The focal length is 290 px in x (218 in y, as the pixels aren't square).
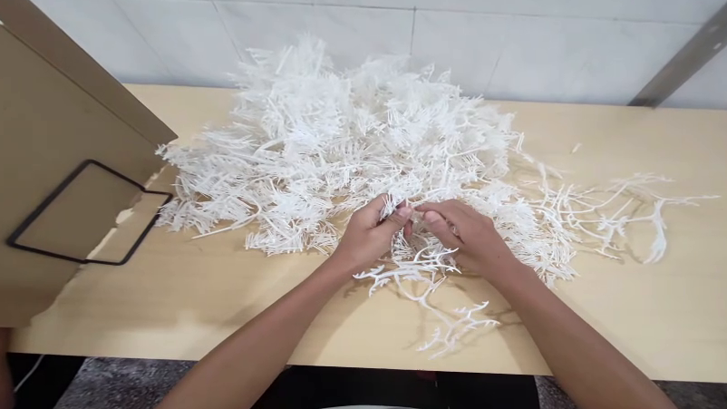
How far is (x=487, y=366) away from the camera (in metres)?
0.266

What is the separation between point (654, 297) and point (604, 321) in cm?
8.6

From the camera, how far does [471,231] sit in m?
0.297

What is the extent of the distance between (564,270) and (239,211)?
43.2 centimetres

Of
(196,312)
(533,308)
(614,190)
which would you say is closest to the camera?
(533,308)

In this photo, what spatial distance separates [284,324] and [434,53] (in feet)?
1.981

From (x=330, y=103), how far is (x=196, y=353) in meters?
0.409

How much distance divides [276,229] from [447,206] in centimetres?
21.3

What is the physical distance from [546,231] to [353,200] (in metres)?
0.274

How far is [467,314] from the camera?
0.868 feet

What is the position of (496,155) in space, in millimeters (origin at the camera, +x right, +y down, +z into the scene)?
(197, -95, 428)

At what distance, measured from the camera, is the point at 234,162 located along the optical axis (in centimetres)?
38.2

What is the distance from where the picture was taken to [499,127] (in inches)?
15.73

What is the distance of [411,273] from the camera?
0.315 m

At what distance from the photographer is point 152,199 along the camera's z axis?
47.3 cm

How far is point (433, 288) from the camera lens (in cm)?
33.1

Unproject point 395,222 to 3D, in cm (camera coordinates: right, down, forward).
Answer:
(3.6, 2.7, 32.2)

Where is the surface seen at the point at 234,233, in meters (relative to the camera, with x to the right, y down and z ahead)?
(-0.176, 0.055, 0.414)

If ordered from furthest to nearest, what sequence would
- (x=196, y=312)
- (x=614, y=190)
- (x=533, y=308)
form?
(x=614, y=190) → (x=196, y=312) → (x=533, y=308)

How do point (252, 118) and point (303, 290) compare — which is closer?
point (303, 290)

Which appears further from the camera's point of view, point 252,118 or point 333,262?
point 252,118

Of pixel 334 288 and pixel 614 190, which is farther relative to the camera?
pixel 614 190

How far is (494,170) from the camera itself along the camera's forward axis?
432mm
